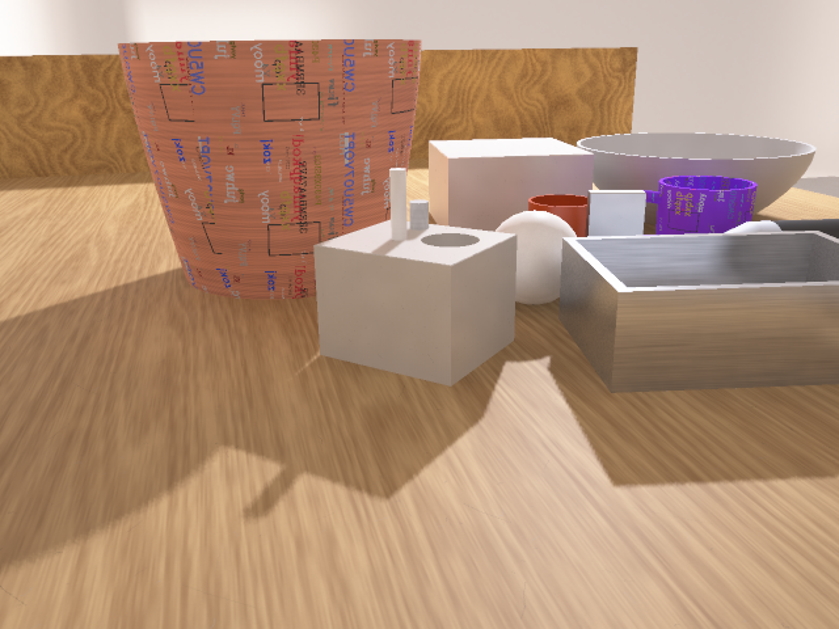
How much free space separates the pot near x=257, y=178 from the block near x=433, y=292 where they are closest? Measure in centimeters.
5.8 cm
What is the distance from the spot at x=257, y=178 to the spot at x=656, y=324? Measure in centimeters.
28.2 cm
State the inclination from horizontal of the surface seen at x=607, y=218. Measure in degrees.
90 deg
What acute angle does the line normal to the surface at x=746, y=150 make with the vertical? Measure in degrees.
69 deg
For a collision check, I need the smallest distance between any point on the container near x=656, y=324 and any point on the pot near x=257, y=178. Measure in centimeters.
14.7 cm
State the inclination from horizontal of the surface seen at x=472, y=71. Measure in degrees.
90 deg
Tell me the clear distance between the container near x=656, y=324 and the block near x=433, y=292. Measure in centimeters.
3.7 cm
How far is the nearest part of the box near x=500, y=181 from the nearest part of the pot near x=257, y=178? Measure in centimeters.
6.2 cm
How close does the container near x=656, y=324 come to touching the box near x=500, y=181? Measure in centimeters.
23.0 cm
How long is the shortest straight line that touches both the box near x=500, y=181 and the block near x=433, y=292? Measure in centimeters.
22.0 cm
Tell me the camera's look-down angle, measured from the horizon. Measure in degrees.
19 deg
